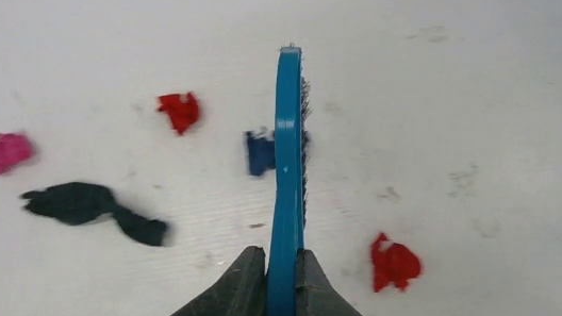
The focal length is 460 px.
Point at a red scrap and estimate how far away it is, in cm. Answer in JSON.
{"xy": [395, 262], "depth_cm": 41.0}
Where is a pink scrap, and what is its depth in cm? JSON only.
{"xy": [6, 150], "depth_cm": 40.6}
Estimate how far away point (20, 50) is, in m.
0.437
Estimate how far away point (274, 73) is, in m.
0.434
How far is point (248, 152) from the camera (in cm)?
41.3
